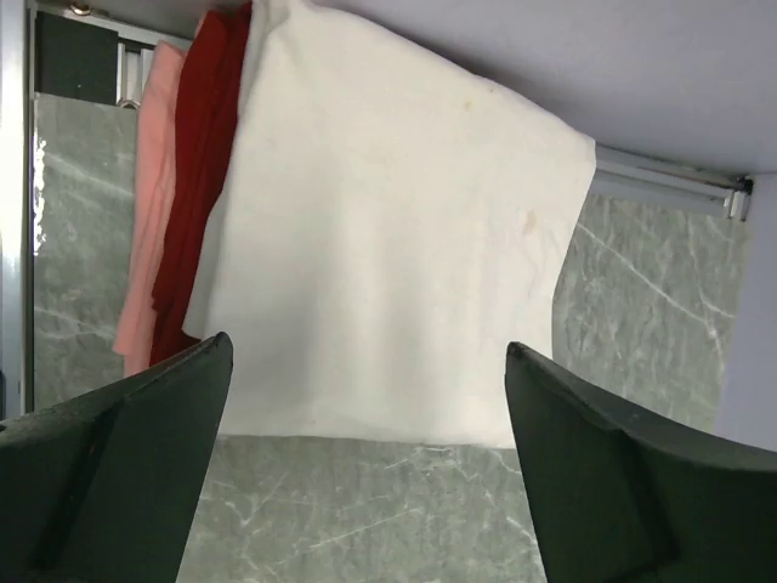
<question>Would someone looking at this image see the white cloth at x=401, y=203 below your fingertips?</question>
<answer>No.</answer>
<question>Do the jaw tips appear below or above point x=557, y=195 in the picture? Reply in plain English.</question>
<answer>In the picture, the jaw tips are below point x=557, y=195.</answer>
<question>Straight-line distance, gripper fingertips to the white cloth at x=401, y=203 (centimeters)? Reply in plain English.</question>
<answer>Measured at the fingertips, my distance to the white cloth at x=401, y=203 is 13.4 cm.</answer>
